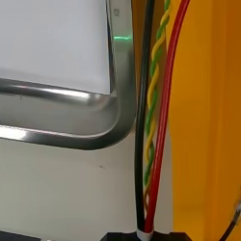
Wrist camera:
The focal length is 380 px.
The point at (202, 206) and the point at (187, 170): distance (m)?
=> 0.024 meters
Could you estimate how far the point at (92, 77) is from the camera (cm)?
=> 23.6 centimeters
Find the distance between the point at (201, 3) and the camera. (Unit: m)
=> 0.124 meters
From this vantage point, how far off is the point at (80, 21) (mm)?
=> 214 millimeters
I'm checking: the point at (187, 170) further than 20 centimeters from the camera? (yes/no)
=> no
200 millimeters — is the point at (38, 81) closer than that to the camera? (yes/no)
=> no
